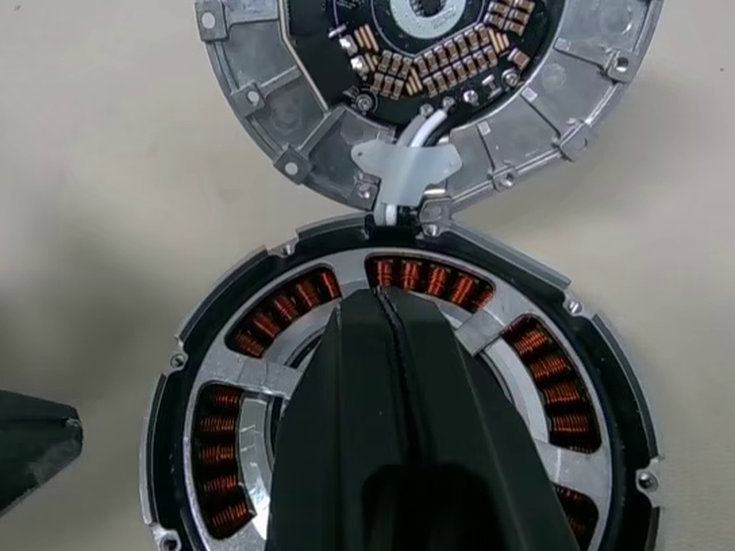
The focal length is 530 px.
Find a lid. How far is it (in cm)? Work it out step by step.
Pixel: (474, 45)
Opposite edges: (214, 67), (638, 67)
Size in the image = 638 - 214 = 424 px
True size ≈ 8.4 cm
Distance = focal length * true size / size in the image = 530 * 8.4 / 424 = 10.5 cm
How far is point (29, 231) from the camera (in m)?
0.170
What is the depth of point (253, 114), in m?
0.111
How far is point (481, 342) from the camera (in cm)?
10.3
